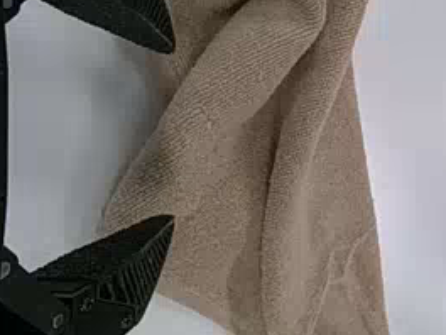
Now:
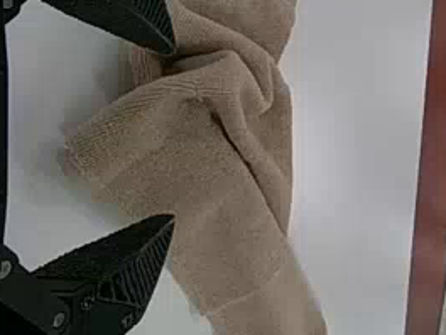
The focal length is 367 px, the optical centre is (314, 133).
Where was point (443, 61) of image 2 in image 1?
out of view
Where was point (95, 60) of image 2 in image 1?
[83, 52]
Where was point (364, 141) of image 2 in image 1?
[430, 188]
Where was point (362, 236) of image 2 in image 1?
[423, 310]
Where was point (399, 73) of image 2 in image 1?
out of view
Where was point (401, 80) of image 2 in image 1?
out of view
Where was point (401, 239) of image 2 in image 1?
out of view
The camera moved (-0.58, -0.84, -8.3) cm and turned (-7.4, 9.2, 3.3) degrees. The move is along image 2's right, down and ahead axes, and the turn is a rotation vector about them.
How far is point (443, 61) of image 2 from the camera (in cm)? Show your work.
Match in image 1: out of view, so can't triangulate
Depth ~ 244.5 cm
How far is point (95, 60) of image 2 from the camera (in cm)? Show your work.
Match in image 1: (83, 52)
Lens distortion: small
Without the rotation = (83, 52) rotated by (7.4, -9.2, -3.3) degrees = (-28, 4)
Disparity in x = -28 - 95 = -123 px
Pixels from centre = -28 - 314 = -342 px
Depth = (focal length * move right - pixels from centre * move ahead) / disparity = (367 * (-0.58) - (-342) * (-8.3)) / (-123) = (-212.86 - 2838.6) / (-123) = -3051.46 / (-123) = 24.8 cm
